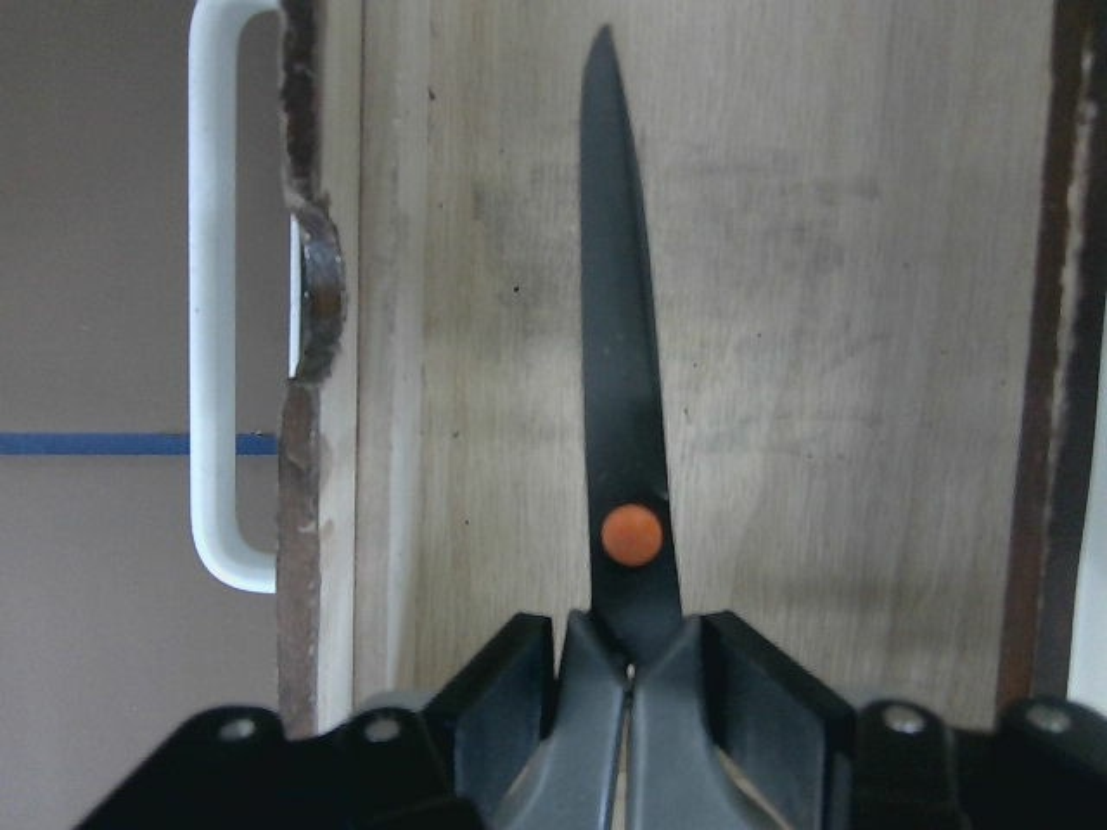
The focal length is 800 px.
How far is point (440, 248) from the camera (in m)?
0.237
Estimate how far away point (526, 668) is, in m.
0.123
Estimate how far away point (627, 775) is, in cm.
12.9
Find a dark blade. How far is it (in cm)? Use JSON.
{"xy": [635, 600], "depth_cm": 12.9}
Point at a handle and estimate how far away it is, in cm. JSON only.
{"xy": [248, 569], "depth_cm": 22.3}
